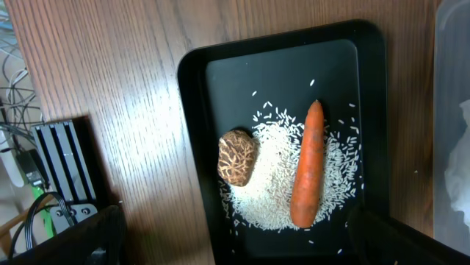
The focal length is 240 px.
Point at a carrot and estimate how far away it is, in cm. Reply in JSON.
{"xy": [305, 191], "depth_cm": 24.9}
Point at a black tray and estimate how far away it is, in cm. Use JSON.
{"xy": [332, 54], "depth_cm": 23.7}
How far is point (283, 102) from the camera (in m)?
0.26
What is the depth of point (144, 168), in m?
0.30
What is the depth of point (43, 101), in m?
0.30
